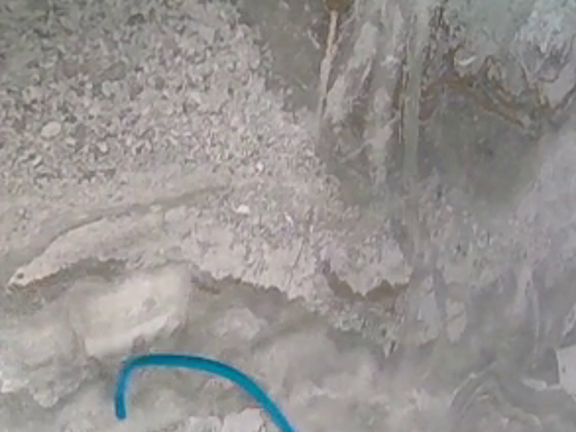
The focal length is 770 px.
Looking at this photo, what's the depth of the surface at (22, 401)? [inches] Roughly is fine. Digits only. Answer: 5
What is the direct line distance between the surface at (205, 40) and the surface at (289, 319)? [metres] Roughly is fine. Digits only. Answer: 0.07
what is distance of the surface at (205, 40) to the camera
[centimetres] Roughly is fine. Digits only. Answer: 14
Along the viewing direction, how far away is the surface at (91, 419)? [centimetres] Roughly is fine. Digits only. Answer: 13
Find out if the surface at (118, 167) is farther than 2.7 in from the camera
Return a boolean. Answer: true
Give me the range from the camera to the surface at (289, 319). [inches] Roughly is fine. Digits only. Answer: 7
